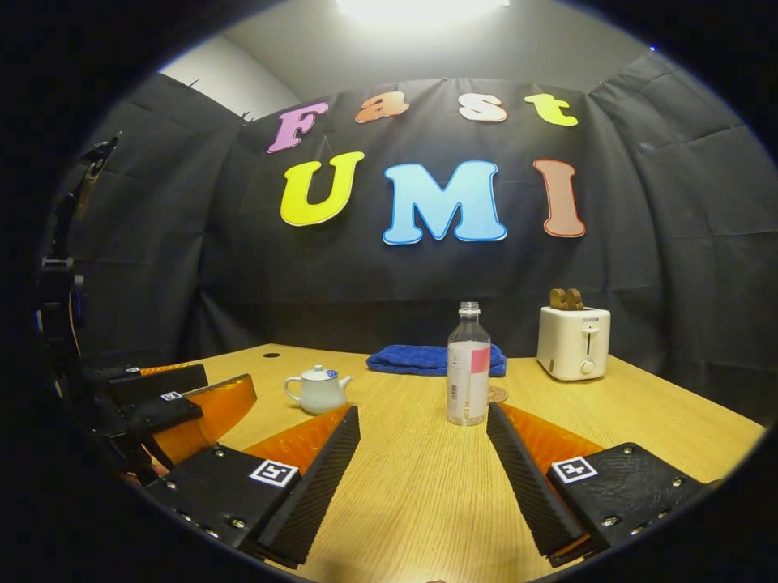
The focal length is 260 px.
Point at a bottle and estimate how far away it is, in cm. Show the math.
Pixel: (471, 338)
Endpoints: (447, 362), (488, 363)
Apparent span = sqrt((488 - 447)^2 + (363 - 362)^2) = 41 px
Real span ≈ 5.5 cm
Distance from the camera = focal length * real span / apparent span = 260 * 5.5 / 41 = 34.9 cm
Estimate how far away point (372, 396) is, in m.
0.435
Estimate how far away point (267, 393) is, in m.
0.401
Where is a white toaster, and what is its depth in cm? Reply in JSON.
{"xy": [571, 329], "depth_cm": 44.2}
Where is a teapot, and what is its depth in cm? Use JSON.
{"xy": [323, 387], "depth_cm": 34.7}
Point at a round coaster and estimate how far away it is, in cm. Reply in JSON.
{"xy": [496, 393], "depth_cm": 43.4}
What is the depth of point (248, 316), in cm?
76.0
